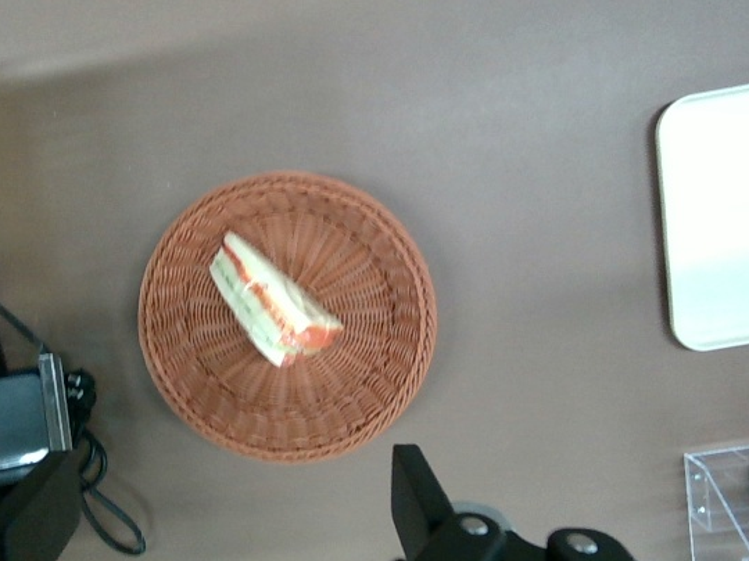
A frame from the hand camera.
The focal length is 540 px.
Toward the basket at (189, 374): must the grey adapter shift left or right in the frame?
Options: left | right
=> right
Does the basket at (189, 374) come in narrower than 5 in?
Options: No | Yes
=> No
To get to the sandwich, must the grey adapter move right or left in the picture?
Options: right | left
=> right
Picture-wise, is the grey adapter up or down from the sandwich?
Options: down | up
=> down
